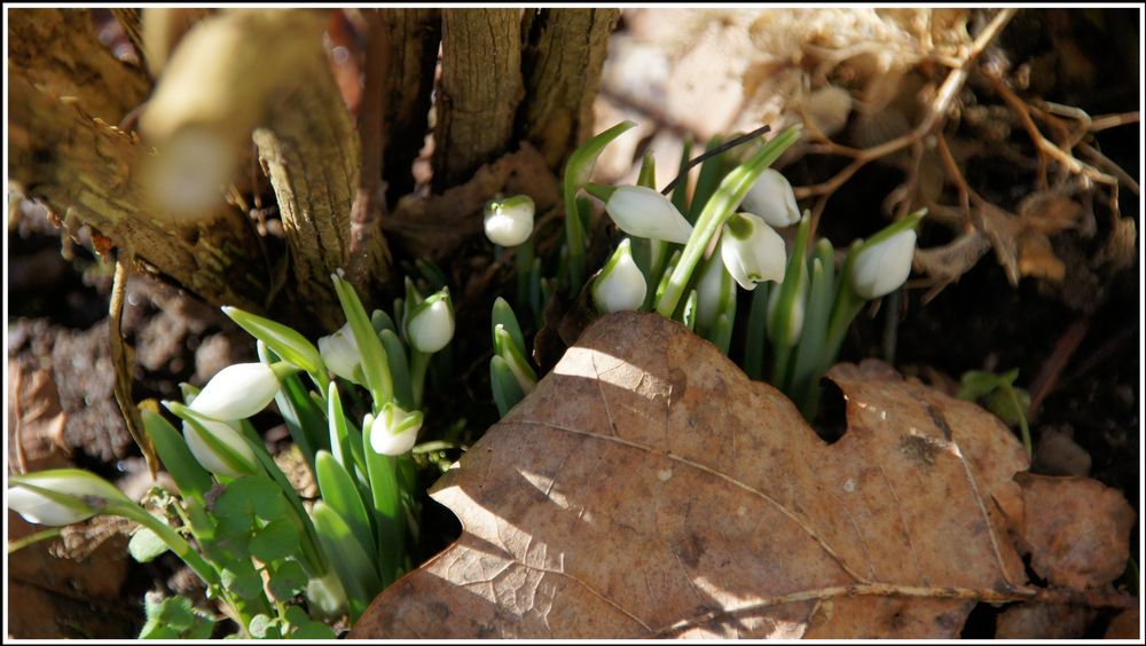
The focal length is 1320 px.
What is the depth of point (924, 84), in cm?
25.9
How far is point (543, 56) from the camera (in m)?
0.213
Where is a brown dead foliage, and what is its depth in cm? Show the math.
Position in the image: (723, 507)
Opposite edges: (442, 502), (1119, 525)
Apparent size = sqrt((1119 - 442)^2 + (525 - 502)^2) = 677 px
Physical size: about 9.9 cm
Depth = focal length * physical size / apparent size = 1320 * 9.9 / 677 = 19.3 cm
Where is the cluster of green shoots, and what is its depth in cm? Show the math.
Position in the image: (256, 495)
Opposite edges: (142, 632), (452, 333)
Apparent size = sqrt((452 - 142)^2 + (632 - 333)^2) = 431 px
Physical size: about 6.3 cm
Depth = focal length * physical size / apparent size = 1320 * 6.3 / 431 = 19.3 cm
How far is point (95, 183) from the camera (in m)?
0.176
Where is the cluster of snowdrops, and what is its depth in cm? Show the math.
Position in the image: (407, 341)
Opposite edges: (29, 520), (916, 218)
Apparent size = sqrt((916 - 29)^2 + (520 - 218)^2) = 937 px
Physical size: about 14.0 cm
Depth = focal length * physical size / apparent size = 1320 * 14.0 / 937 = 19.7 cm
